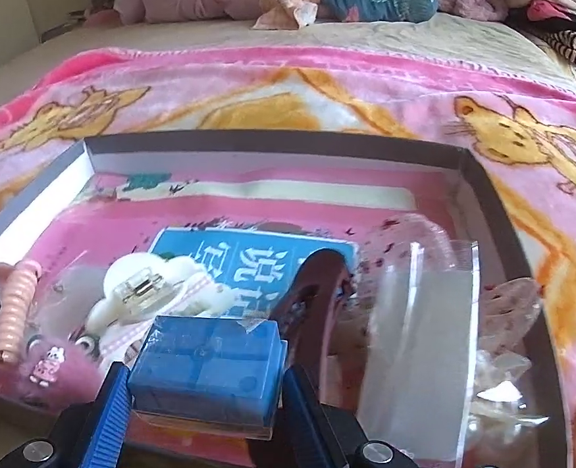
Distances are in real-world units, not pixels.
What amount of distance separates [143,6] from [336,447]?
162.5 cm

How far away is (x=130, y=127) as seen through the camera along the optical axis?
0.405m

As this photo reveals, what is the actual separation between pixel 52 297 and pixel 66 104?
438 mm

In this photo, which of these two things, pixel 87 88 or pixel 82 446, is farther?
pixel 87 88

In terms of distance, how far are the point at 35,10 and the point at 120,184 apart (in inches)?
113.65

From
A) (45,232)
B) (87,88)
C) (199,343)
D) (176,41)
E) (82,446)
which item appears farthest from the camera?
(176,41)

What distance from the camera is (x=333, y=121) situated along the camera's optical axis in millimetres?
390

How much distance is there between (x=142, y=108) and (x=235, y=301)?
0.343 metres

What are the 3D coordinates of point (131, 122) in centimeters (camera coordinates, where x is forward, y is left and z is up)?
(41.5, 16.9, 12.8)

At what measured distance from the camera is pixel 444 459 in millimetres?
106

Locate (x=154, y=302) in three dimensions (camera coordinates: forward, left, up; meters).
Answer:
(0.156, 0.054, -0.028)

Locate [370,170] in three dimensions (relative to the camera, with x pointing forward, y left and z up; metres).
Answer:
(0.285, -0.060, 0.045)

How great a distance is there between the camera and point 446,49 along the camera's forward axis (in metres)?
0.758

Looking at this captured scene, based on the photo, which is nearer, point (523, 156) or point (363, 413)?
point (363, 413)

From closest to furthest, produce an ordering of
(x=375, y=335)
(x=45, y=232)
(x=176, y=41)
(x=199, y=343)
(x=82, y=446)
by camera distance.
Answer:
(x=82, y=446), (x=199, y=343), (x=375, y=335), (x=45, y=232), (x=176, y=41)

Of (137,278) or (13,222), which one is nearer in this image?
(137,278)

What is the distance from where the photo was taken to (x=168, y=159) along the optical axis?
1.000 ft

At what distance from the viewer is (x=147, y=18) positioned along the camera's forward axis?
1.278 meters

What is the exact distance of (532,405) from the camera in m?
0.120

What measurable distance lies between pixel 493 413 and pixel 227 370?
94 millimetres

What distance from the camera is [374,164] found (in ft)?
0.929

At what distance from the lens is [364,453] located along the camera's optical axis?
7.4 cm

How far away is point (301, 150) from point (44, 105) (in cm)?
47.3
